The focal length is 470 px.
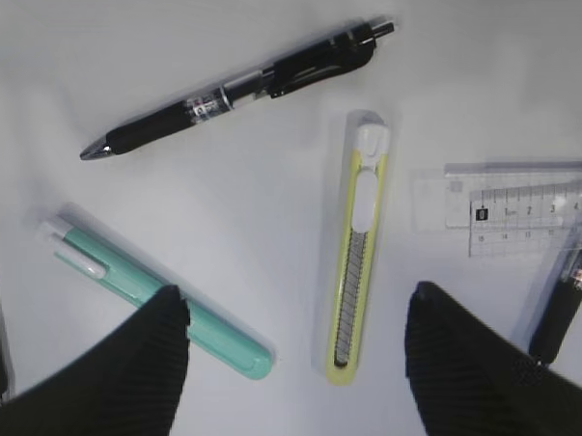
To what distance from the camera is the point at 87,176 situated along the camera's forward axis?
0.740ft

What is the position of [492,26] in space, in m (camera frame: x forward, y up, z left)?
(0.193, 0.079, -0.083)

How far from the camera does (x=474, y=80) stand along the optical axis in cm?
19.9

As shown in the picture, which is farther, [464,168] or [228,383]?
[228,383]

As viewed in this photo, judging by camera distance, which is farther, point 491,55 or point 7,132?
point 7,132

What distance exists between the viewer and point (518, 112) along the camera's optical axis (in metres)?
0.202

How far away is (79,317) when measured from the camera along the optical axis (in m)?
0.247

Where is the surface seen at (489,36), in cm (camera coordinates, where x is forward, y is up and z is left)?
(19.4, 7.6, -8.3)

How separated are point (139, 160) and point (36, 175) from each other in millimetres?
51

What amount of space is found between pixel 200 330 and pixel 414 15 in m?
0.173

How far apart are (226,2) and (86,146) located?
0.092 m

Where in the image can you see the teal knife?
[154,285]

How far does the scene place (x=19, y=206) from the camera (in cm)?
23.3

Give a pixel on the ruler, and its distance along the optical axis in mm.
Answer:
(512, 208), 196 mm

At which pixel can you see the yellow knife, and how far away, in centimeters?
(357, 248), 21.7 centimeters

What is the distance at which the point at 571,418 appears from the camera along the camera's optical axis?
6.5 centimetres

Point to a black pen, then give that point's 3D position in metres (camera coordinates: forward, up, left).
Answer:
(239,87), at (0.201, 0.056, 0.022)

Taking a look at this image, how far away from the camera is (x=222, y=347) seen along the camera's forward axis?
235 mm

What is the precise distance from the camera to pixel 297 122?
0.210 m

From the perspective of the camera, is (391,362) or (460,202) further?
(391,362)

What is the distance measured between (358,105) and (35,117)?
14.8 centimetres
